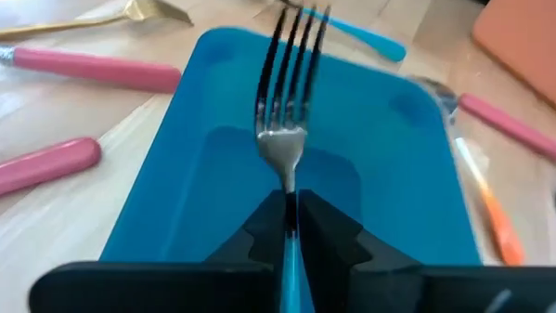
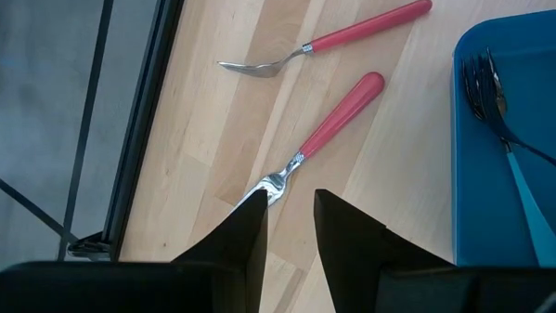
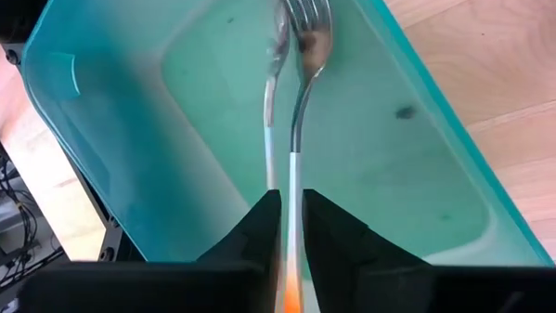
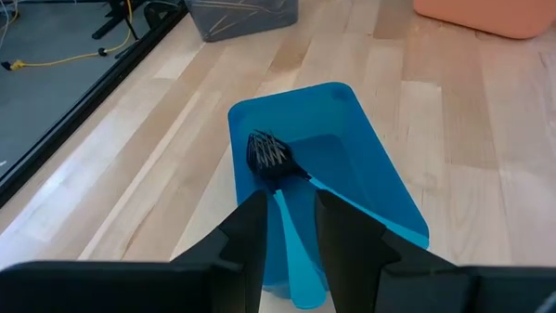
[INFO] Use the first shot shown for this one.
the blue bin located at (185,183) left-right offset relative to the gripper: 0.053 meters to the left.
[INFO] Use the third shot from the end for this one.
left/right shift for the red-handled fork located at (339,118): 0.059 meters to the right.
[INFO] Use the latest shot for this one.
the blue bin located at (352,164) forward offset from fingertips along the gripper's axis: 0.197 meters.
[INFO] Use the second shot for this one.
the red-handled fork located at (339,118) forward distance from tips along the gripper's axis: 0.168 meters.
